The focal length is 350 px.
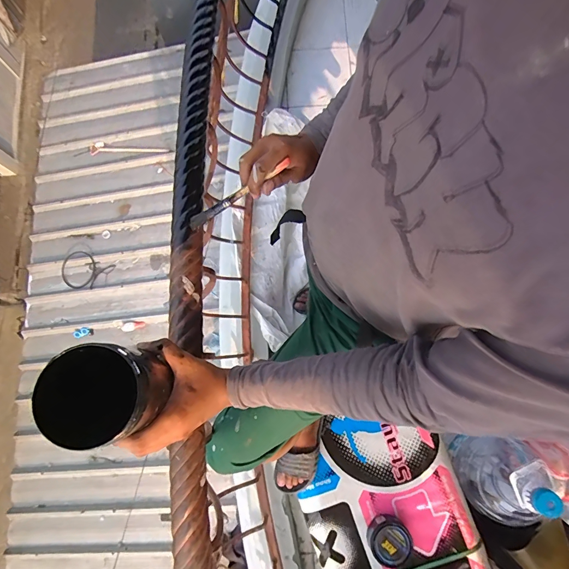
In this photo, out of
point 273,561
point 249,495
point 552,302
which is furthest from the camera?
point 249,495

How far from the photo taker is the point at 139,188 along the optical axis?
2.664m

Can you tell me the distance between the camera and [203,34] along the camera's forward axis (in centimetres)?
57.6

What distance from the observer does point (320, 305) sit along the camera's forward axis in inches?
22.34

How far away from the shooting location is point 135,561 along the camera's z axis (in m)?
2.185

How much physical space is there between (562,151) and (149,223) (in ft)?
9.202

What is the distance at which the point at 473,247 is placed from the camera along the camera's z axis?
0.203 metres

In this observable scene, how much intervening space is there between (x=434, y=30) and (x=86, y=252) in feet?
9.280

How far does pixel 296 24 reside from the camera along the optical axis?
63.70 inches

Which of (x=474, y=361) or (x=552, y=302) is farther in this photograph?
(x=474, y=361)

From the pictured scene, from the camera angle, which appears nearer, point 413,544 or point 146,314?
point 413,544

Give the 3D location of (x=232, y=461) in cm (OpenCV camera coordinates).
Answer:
(-8.4, 28.5, 55.9)

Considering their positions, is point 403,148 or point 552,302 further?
point 403,148

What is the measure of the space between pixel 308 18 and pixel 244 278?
1.332 m

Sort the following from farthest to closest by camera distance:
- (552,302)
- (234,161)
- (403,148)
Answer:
(234,161)
(403,148)
(552,302)

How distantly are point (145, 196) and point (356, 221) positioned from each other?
2.658m

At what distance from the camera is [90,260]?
2567mm

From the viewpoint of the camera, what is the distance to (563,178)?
0.538 feet

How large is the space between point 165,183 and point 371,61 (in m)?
2.656

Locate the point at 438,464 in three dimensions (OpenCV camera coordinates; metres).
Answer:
(0.428, 0.503, 0.970)

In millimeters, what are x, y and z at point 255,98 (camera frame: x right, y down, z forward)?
(-124, -799, 1509)

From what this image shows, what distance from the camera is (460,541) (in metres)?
0.932

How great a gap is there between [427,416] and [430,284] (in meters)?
0.166
